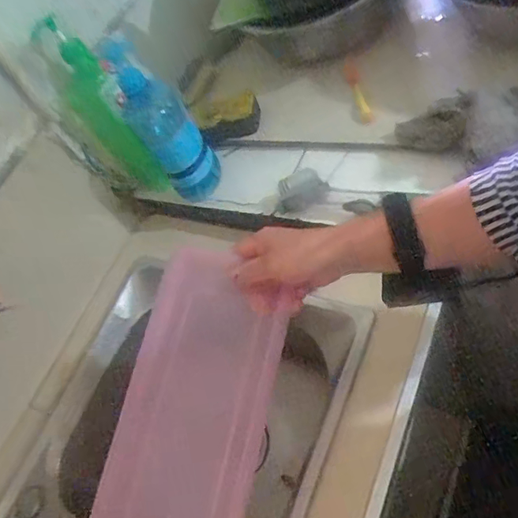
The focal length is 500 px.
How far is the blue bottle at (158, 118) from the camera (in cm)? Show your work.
Edge pixels: (101, 40), (212, 192)
Actual size ≈ 27.8 cm
Size in pixels = √((212 - 101)² + (192 - 40)²) = 188 px
Distance = focal length · actual size / size in pixels = 500 · 27.8 / 188 = 73.9 cm
